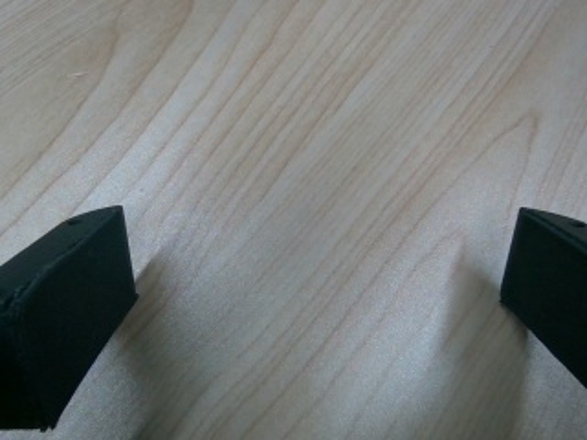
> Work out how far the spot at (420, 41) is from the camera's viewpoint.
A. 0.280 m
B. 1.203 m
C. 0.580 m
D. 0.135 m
D
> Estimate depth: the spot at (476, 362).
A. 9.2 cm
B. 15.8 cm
A
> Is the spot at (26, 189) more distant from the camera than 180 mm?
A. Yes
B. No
B
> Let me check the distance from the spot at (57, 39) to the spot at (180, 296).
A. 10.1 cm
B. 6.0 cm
A
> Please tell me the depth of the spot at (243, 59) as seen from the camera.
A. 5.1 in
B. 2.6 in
A
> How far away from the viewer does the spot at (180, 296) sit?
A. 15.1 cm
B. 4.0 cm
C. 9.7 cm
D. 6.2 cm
C
